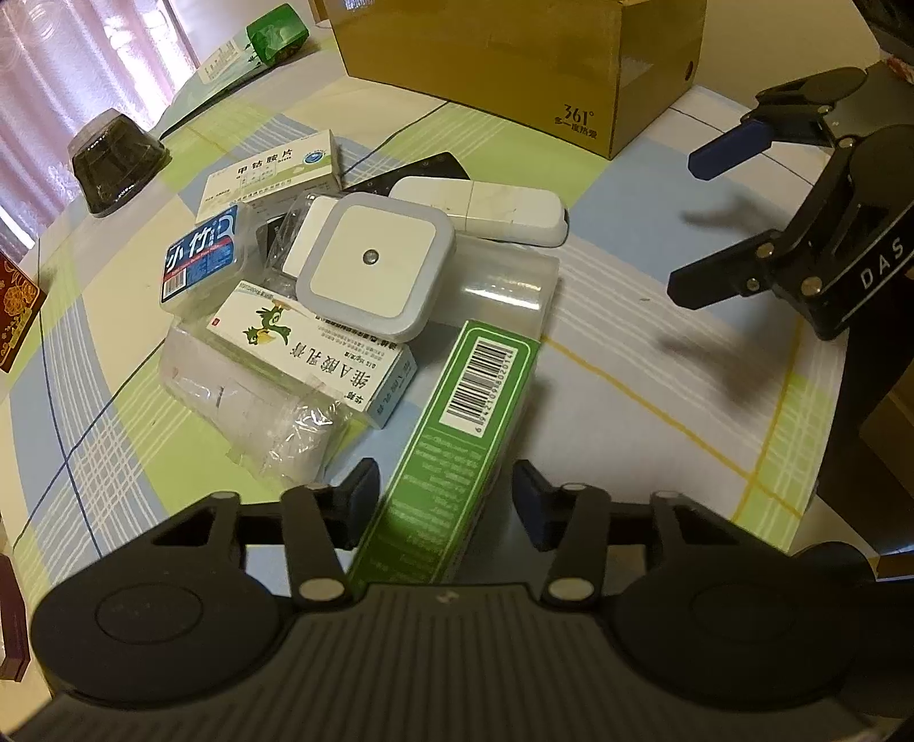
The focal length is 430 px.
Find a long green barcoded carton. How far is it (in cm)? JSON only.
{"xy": [417, 537], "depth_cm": 12.5}
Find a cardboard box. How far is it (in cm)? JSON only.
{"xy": [585, 73], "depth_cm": 22.8}
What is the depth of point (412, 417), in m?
0.208
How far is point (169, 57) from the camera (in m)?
0.866
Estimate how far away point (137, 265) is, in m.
0.307
